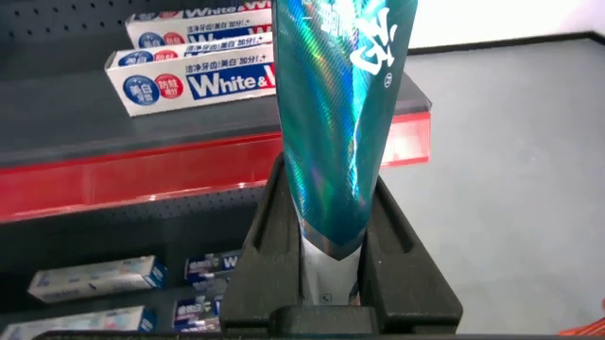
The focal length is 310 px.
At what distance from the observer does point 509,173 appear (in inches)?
50.56

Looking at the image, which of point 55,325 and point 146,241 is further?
point 146,241

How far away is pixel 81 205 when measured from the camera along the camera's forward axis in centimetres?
23.6

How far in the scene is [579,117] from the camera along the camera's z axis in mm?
1474

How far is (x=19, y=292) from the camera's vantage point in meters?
0.636

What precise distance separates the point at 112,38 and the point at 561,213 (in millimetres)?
1441

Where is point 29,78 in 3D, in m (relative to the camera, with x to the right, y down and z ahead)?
(-0.303, -0.103, 0.341)

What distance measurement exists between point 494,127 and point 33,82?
65.54 inches

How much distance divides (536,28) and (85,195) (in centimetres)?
267.3

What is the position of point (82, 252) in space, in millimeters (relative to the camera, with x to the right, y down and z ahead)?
(-477, 177, 668)

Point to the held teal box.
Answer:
(340, 105)

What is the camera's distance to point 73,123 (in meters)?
0.260

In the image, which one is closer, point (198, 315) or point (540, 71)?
point (198, 315)

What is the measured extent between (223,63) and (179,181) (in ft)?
0.324

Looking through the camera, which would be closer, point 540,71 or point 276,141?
point 276,141

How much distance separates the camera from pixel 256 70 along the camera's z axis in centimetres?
25.1

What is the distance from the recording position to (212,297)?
51.1 cm

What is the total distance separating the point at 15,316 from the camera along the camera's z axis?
60.2 cm
